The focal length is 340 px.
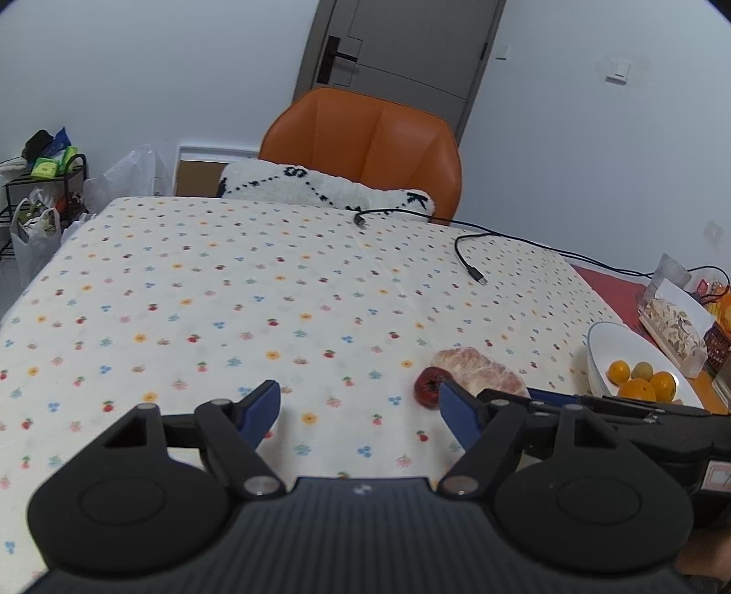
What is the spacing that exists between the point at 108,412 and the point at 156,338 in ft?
0.20

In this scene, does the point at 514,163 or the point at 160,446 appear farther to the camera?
the point at 514,163

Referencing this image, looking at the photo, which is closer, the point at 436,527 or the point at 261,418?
the point at 436,527

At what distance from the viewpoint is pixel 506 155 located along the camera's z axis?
130.4 centimetres

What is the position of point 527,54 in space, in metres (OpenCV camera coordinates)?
(0.744, -1.135, 1.084)

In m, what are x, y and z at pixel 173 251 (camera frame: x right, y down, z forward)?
(-0.167, -0.047, 0.266)

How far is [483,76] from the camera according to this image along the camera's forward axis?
4.552ft

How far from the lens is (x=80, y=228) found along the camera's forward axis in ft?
0.83

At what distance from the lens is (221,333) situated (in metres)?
0.21

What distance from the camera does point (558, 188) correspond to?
1.05 m

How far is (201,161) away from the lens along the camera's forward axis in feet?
4.19

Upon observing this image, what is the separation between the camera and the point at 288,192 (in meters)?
0.66

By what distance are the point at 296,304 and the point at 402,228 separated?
236mm

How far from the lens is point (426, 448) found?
0.587 ft

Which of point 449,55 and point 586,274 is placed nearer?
point 586,274

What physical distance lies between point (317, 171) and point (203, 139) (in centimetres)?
93.4

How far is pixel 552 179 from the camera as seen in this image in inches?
42.34

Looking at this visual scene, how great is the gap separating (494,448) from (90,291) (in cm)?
27.4

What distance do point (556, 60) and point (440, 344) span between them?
143.9 centimetres

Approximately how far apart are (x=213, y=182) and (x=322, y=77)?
680 mm

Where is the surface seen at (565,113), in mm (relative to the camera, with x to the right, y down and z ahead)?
(770, -728, 965)

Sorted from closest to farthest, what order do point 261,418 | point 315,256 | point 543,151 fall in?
point 261,418 → point 315,256 → point 543,151

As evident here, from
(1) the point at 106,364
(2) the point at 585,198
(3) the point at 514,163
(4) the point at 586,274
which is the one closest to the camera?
(1) the point at 106,364
